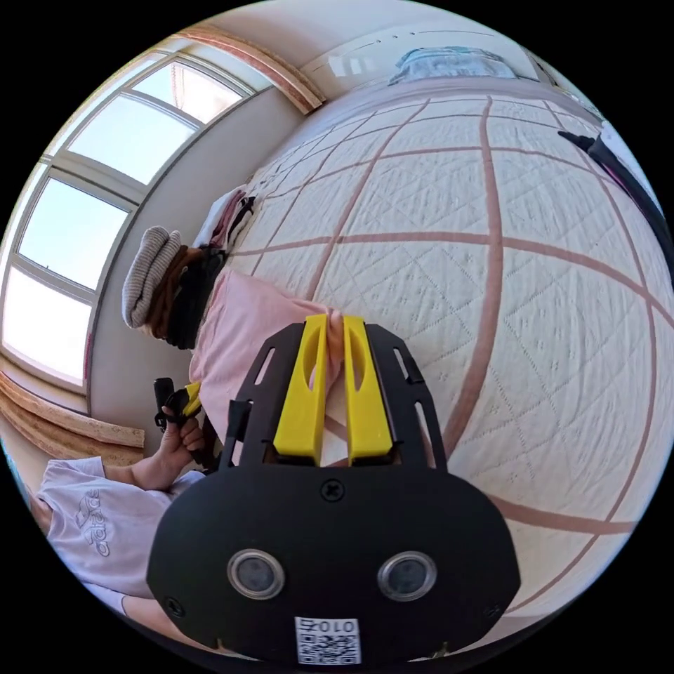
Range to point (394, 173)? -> I'd say 185 millimetres.
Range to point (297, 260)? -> I'd say 232 millimetres.
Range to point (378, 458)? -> I'd say 60 millimetres.
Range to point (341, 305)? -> I'd say 171 millimetres.
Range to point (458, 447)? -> I'd say 91 millimetres.
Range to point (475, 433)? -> I'd say 89 millimetres.
